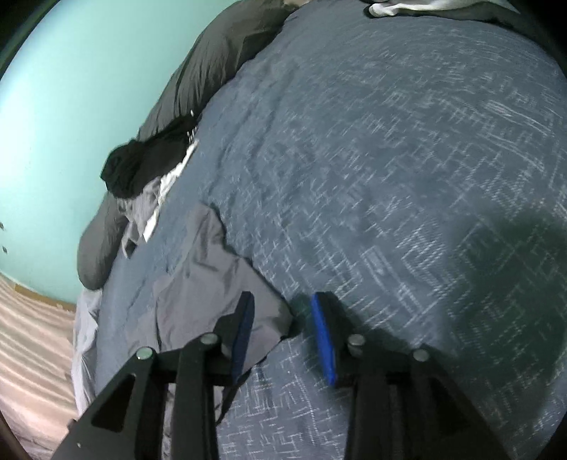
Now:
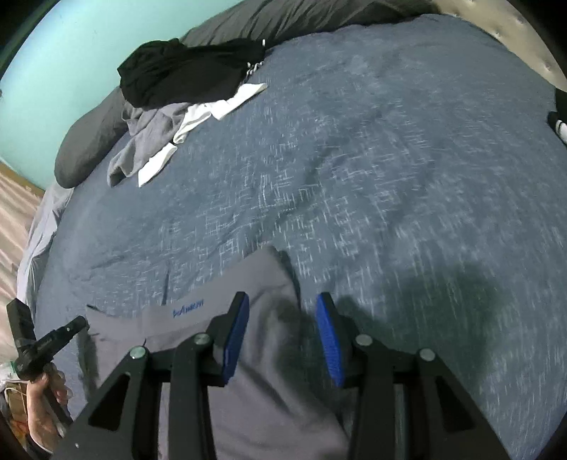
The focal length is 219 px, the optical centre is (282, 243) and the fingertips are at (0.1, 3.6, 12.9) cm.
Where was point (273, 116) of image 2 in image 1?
[205, 154]
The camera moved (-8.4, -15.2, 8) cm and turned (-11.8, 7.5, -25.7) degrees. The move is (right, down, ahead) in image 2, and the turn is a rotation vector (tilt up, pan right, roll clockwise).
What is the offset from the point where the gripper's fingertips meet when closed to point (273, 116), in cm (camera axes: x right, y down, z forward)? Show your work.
Same point in image 1: (205, 154)
Lens distortion: too large to triangulate
Depth by eye ≈ 26.1 cm
Right of the camera ≈ -1.2 cm
Down from the camera ≈ -17.3 cm
Offset = (right, down, depth) - fingertips = (-1.2, -17.3, 26.1) - (0.1, 3.6, 12.9) = (-1.3, -20.9, 13.2) cm
Between the fingers? no
